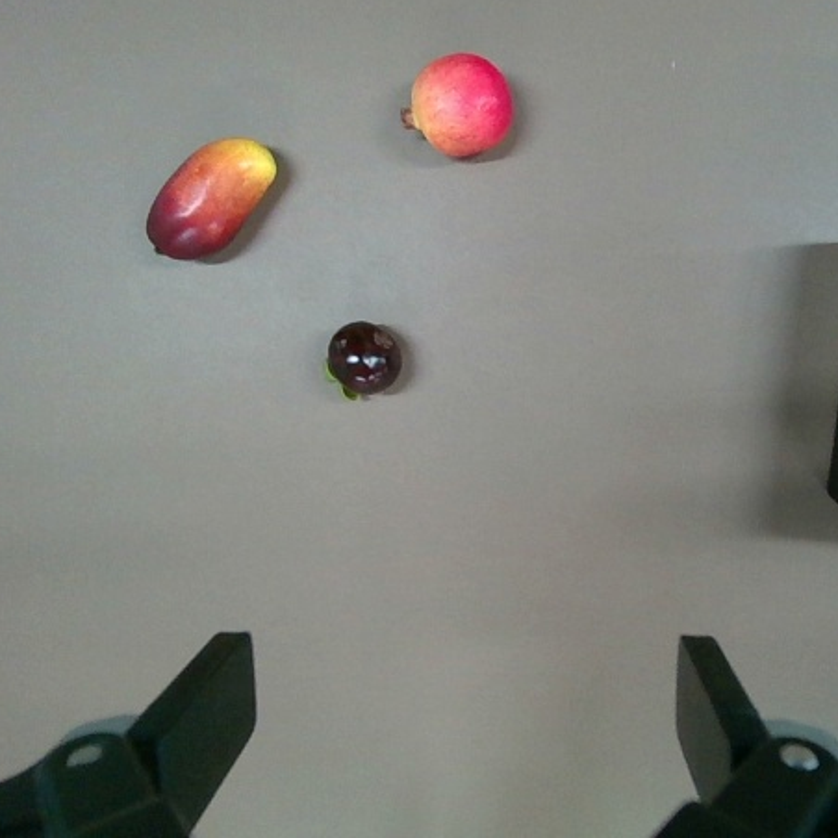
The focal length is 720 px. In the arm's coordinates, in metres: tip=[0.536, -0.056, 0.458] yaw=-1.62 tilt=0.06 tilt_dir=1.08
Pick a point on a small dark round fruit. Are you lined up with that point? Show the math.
Small dark round fruit: at (362, 355)
Where the gripper would land: (527, 438)
Gap right in the picture ≈ -0.130 m
Gap up in the picture ≈ 0.075 m
Picture right, in the arm's axes = (cos(yaw), sin(yaw)) = (cos(-1.62), sin(-1.62)) = (-0.049, -0.999)
Picture up, in the arm's axes = (-sin(yaw), cos(yaw)) = (0.999, -0.049)
Move = gap right × picture right + gap up × picture up = -0.130 × (-0.049, -0.999) + 0.075 × (0.999, -0.049) = (0.081, 0.126) m
Goal = tip + move = (0.536, -0.056) + (0.081, 0.126) = (0.617, 0.070) m
Length of the move = √(0.081² + 0.126²) = 0.150 m
Lined up (within 0.02 m)? 0.150 ≥ 0.02, so no
